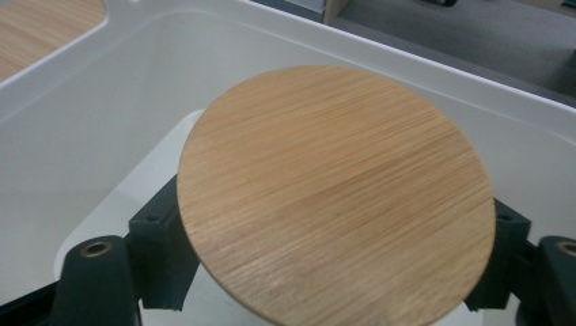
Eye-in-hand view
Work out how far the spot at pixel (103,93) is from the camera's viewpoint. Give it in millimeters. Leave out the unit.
163

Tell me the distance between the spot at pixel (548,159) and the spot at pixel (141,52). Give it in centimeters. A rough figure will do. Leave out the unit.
23

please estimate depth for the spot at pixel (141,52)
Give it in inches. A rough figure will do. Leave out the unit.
7

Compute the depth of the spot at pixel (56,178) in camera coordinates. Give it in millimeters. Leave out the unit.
155

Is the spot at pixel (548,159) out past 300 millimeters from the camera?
no

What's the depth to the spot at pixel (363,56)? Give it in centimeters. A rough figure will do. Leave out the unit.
16

